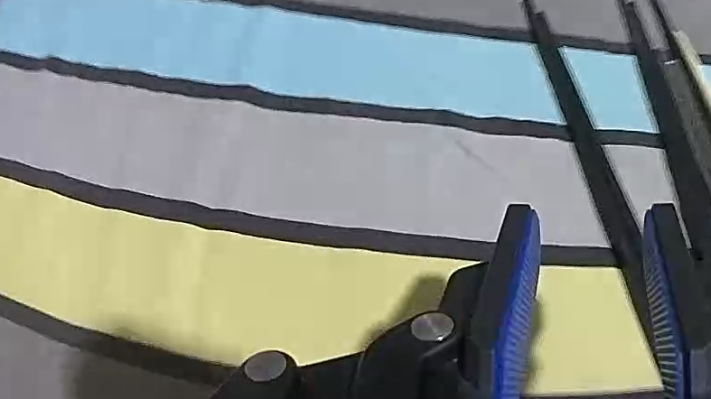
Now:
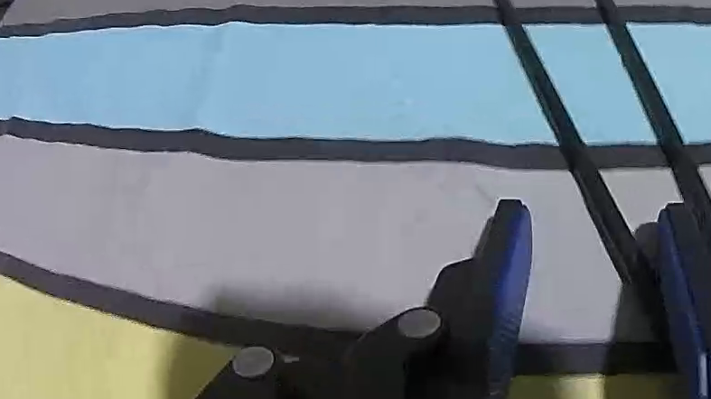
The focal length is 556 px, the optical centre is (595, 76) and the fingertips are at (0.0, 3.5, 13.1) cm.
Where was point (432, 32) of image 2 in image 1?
[421, 36]
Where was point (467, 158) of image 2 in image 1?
[452, 124]
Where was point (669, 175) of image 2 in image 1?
[573, 147]
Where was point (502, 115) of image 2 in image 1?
[474, 99]
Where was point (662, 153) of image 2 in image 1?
[568, 132]
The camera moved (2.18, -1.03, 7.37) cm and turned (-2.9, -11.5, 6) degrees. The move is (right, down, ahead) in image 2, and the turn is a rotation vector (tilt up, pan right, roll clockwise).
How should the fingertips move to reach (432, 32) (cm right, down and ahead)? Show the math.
In image 1: (421, 36)
Lens distortion: small
With the camera's turn undone = (421, 36) rotated by (2.9, 11.5, -6) degrees = (533, 22)
Shift in x = 533 - 432 = 101 px
Pixels from centre = 533 - 595 = -62 px
Depth = (focal length * move right - pixels from centre * move ahead) / shift = (556 * 2.18 - (-62) * 7.37) / 101 = (1212.08 - (-456.94)) / 101 = 1669.02 / 101 = 16.5 cm
Right of the camera ~ -5.0 cm
Down from the camera ~ -1.4 cm
From the fingertips = (right, down, depth) - fingertips = (-5.0, -1.4, 16.5) - (0.0, 3.5, 13.1) = (-5.0, -4.9, 3.4) cm
Between the fingers? no
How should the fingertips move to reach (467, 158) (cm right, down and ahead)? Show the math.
In image 1: (452, 124)
Lens distortion: small
With the camera's turn undone = (452, 124) rotated by (2.9, 11.5, -6) degrees = (571, 103)
Shift in x = 571 - 467 = 104 px
Pixels from centre = 571 - 595 = -24 px
Depth = (focal length * move right - pixels from centre * move ahead) / shift = (556 * 2.18 - (-24) * 7.37) / 104 = (1212.08 - (-176.88)) / 104 = 1388.96 / 104 = 13.4 cm
Right of the camera = (x - centre x) * depth / focal length = (467 - 595) * 13.4 / 556 = -3.1 cm
Down from the camera = (y - centre y) * depth / focal length = (158 - 76) * 13.4 / 556 = 2.0 cm
From the fingertips = (right, down, depth) - fingertips = (-3.1, 2.0, 13.4) - (0.0, 3.5, 13.1) = (-3.1, -1.5, 0.3) cm
Between the fingers? maybe
